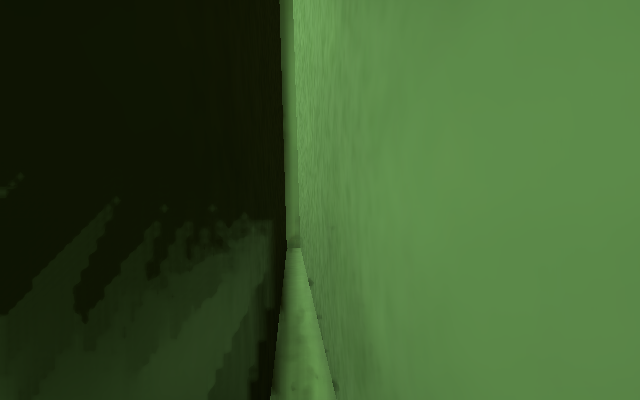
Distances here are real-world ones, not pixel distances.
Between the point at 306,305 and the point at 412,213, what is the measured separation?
150.7 cm

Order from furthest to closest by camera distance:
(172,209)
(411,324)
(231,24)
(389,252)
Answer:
(231,24)
(389,252)
(411,324)
(172,209)

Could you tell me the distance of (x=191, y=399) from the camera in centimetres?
22.1

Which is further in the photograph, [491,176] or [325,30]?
[325,30]

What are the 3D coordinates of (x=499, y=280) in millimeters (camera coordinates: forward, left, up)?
(166, -83, -37)

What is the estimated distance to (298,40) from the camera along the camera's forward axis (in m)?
2.755

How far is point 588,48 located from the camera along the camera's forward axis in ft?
0.371

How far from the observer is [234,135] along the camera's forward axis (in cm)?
42.8

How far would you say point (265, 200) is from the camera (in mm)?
917

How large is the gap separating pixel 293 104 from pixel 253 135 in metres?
3.709

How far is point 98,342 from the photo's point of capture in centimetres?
11.8

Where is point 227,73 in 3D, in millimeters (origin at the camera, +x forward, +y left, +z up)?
(391, 101, 138)

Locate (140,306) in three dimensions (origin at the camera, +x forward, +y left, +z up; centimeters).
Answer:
(15.2, 7.6, -4.5)

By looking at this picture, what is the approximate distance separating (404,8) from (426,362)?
0.896ft

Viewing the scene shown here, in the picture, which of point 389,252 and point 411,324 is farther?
point 389,252

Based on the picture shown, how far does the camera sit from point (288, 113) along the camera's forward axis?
4214 mm

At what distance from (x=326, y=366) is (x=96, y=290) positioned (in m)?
1.033

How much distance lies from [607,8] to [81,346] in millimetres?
188

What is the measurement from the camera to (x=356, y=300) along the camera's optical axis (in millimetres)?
546

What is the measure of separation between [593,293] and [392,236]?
22.7cm

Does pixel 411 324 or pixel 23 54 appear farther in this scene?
pixel 411 324

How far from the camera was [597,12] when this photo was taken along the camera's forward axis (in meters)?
0.109

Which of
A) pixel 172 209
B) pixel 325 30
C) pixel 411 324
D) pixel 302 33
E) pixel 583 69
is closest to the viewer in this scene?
pixel 583 69
